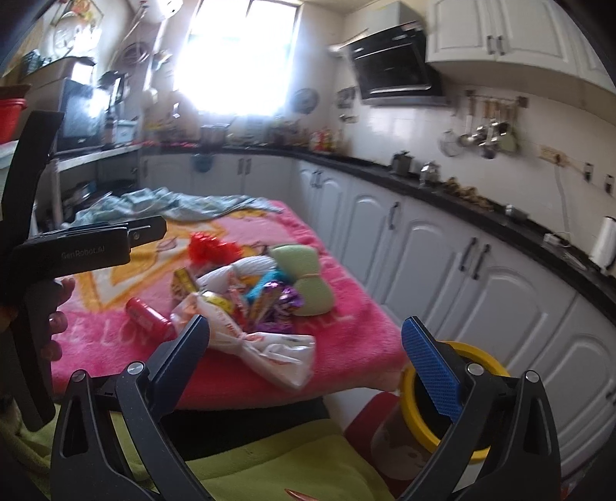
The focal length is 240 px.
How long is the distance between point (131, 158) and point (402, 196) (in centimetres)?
180.5

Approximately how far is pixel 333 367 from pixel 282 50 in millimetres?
2727

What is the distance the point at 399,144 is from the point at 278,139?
1209 millimetres

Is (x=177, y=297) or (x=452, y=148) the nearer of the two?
(x=177, y=297)

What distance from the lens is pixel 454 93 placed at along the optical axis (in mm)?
1016

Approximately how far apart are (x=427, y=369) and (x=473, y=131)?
1.499 meters

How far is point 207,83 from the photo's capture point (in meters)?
1.657

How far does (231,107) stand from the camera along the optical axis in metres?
1.874

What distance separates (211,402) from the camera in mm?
210

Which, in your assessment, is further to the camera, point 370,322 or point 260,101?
point 260,101

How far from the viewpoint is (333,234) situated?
57.42 inches

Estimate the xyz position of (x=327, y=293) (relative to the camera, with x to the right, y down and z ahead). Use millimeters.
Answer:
(34, 65, 381)

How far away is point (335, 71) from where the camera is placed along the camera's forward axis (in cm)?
209.6

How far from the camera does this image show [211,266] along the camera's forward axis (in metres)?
0.443

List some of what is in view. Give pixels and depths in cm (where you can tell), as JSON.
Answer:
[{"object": "yellow-rimmed bin", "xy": [428, 421]}, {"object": "white bag", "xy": [261, 343], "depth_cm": 25.1}]

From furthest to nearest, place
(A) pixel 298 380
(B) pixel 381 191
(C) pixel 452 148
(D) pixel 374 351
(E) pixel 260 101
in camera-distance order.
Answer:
(E) pixel 260 101, (C) pixel 452 148, (B) pixel 381 191, (D) pixel 374 351, (A) pixel 298 380

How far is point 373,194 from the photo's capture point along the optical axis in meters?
1.099

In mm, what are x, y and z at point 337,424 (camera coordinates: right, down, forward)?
(45, 248, 274)
